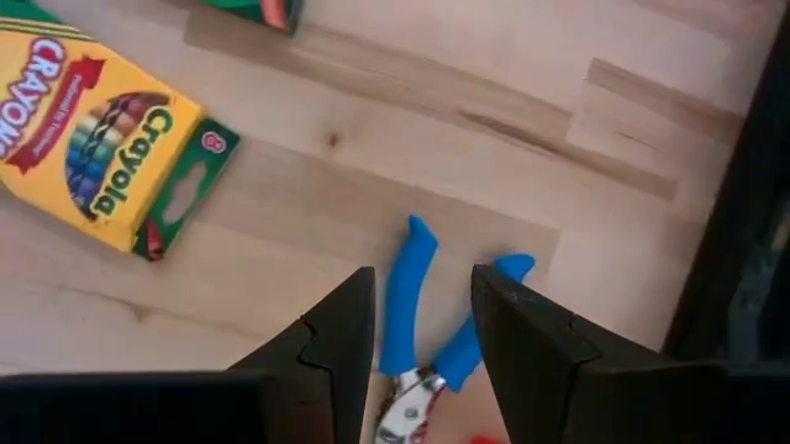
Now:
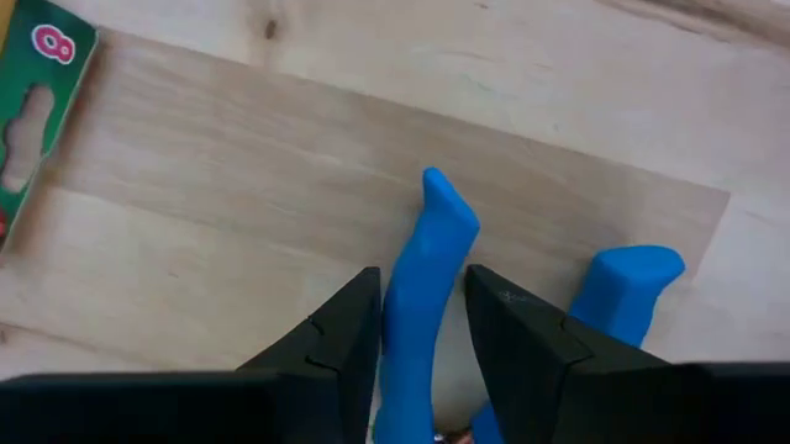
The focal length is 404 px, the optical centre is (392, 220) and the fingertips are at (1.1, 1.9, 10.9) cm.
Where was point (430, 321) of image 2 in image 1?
[411, 291]
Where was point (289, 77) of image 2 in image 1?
[342, 165]
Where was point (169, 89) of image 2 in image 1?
[275, 169]
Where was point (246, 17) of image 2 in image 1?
[321, 134]
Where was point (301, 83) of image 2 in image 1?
[348, 168]
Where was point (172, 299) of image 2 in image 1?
[257, 287]
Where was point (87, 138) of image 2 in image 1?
[223, 193]
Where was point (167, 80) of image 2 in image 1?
[274, 164]
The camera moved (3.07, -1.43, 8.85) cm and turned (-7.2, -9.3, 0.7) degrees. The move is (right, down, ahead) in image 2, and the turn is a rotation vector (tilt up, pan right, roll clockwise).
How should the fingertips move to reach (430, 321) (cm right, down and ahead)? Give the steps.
In image 1: (411, 291)
Lens distortion: small
Corrected for the turn = (411, 291) rotated by (7.2, 9.3, -0.7) degrees = (478, 240)
Shift in y = 240 - 321 = -81 px
Pixels from centre = 240 - 220 = 20 px
Depth = (focal length * move down - pixels from centre * move ahead) / shift = (404 * (-1.43) - 20 * 8.85) / (-81) = (-577.72 - 177) / (-81) = -754.72 / (-81) = 9.3 cm
Right of the camera = (x - centre x) * depth / focal length = (430 - 392) * 9.3 / 404 = 0.9 cm
Down from the camera = (y - centre y) * depth / focal length = (321 - 220) * 9.3 / 404 = 2.3 cm
From the fingertips = (right, down, depth) - fingertips = (0.9, 2.3, 9.3) - (1.1, 1.9, 10.9) = (-0.2, 0.4, -1.6) cm
Between the fingers? yes
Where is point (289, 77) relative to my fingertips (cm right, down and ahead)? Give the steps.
In image 1: (342, 165)
Lens distortion: small
Corrected for the turn = (342, 165) rotated by (7.2, 9.3, -0.7) degrees = (406, 113)
Shift in x = 406 - 289 = 117 px
Pixels from centre = 406 - 392 = 14 px
Depth = (focal length * move right - pixels from centre * move ahead) / shift = (404 * 3.07 - 14 * 8.85) / 117 = (1240.28 - 123.9) / 117 = 1116.38 / 117 = 9.5 cm
Right of the camera = (x - centre x) * depth / focal length = (289 - 392) * 9.5 / 404 = -2.4 cm
Down from the camera = (y - centre y) * depth / focal length = (77 - 220) * 9.5 / 404 = -3.4 cm
From the fingertips = (right, down, depth) - fingertips = (-2.4, -3.4, 9.5) - (1.1, 1.9, 10.9) = (-3.5, -5.3, -1.4) cm
Between the fingers? no
